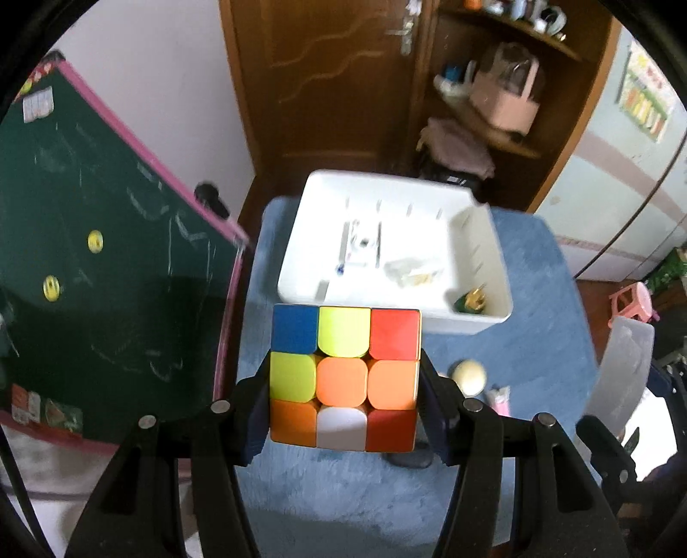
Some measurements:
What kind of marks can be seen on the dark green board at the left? It has faint, pale chalk-like scribbles and smudges on it.
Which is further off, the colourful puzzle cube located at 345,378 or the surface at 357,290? the surface at 357,290
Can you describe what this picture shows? A black gripper holds a colourful puzzle cube above a blue table with a white bin and a few small items on it, in a room with a chalkboard, a wooden door and corner shelves.
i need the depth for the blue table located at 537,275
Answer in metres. roughly 0.429 m
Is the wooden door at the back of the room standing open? No, the wooden door is closed.
